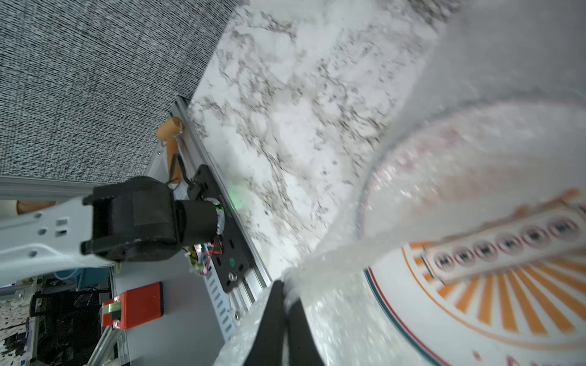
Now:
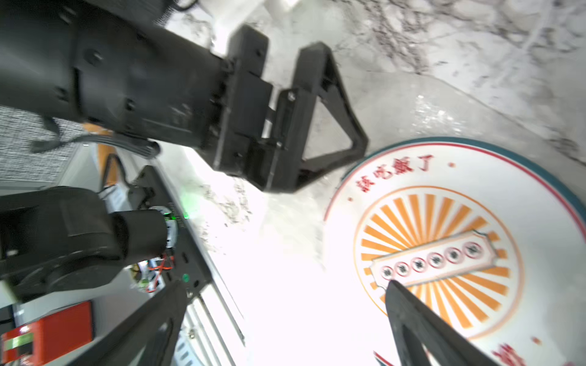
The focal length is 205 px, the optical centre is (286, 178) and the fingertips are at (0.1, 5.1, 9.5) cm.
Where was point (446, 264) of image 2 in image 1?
[525, 248]
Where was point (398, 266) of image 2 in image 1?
[458, 254]
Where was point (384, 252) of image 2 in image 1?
[439, 239]
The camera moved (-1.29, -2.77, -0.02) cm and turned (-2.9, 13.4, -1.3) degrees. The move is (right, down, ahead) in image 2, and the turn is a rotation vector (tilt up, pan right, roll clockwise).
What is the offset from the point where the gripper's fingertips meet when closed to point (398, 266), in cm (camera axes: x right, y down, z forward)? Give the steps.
Same point in image 1: (458, 254)
Lens distortion: small
With the camera's turn undone = (458, 254) rotated by (2.9, -13.4, 1.3) degrees = (385, 235)
Disparity in y = 235 - 266 = -31 px
Pixels from centre = 235 - 178 = 57 px
Depth = (focal length * move down - pixels from centre * move ahead) / disparity = (205 * (-2.77) - 57 * (-0.02)) / (-31) = (-567.85 - (-1.14)) / (-31) = -566.71 / (-31) = 18.3 cm
Right of the camera ~ 10.0 cm
Down from the camera ~ 7.3 cm
Offset = (right, down, depth) - fingertips = (10.0, 7.3, 18.3) - (0.1, 5.1, 9.5) = (9.9, 2.2, 8.8) cm
Is that point where the fingertips would close? no
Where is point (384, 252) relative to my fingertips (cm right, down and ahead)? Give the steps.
Same point in image 1: (439, 239)
Lens distortion: small
With the camera's turn undone = (439, 239) rotated by (2.9, -13.4, 1.3) degrees = (372, 223)
Disparity in y = 223 - 252 = -29 px
Pixels from centre = 223 - 178 = 45 px
Depth = (focal length * move down - pixels from centre * move ahead) / disparity = (205 * (-2.77) - 45 * (-0.02)) / (-29) = (-567.85 - (-0.9)) / (-29) = -566.95 / (-29) = 19.6 cm
Right of the camera ~ 9.4 cm
Down from the camera ~ 6.6 cm
Offset = (right, down, depth) - fingertips = (9.4, 6.6, 19.6) - (0.1, 5.1, 9.5) = (9.3, 1.5, 10.1) cm
Is that point where the fingertips would close? no
